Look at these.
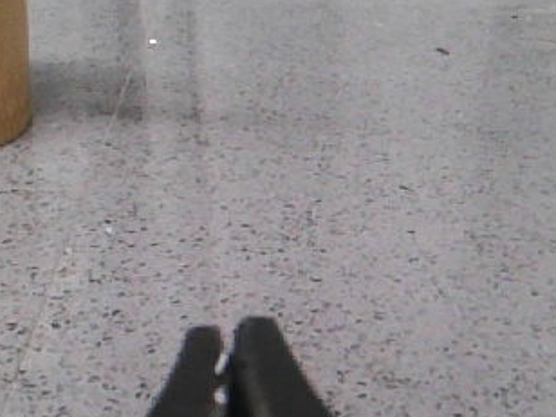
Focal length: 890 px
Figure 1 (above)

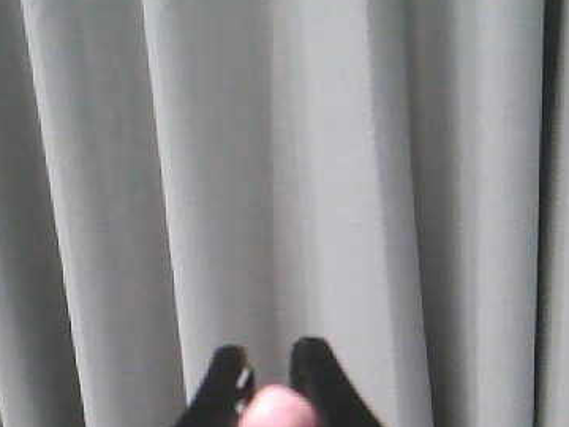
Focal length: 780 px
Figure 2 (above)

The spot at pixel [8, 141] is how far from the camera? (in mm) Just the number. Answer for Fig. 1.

356

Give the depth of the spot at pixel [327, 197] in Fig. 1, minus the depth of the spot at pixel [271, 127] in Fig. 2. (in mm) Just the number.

-200

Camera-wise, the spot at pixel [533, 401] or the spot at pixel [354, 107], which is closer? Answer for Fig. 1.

spot at pixel [533, 401]

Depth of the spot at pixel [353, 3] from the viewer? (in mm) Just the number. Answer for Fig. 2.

465

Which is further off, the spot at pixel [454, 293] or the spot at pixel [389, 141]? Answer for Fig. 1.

spot at pixel [389, 141]

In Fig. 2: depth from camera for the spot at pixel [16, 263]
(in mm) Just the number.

595

